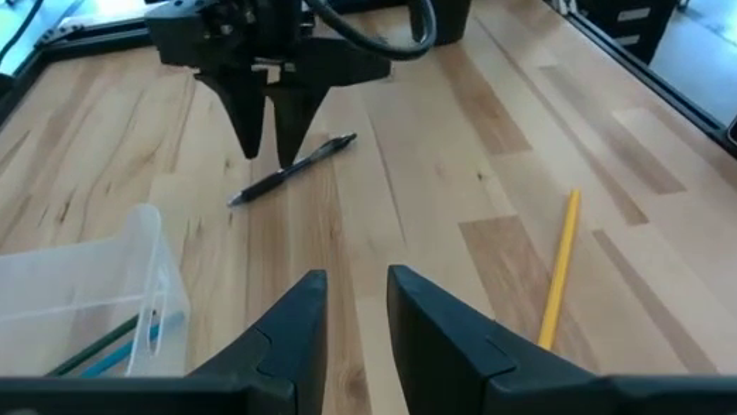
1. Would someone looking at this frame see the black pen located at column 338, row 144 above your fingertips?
yes
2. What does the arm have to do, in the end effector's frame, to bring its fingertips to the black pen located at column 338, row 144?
0.013 metres to the right / 0.038 metres down / 0.339 metres forward
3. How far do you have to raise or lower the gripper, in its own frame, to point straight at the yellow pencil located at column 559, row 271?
0.090 metres down
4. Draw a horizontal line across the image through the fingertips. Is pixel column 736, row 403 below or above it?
below
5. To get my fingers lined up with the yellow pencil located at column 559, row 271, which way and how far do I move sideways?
0.156 metres to the right
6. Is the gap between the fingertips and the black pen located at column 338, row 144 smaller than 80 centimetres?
yes
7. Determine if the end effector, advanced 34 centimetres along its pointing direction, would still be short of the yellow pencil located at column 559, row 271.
no
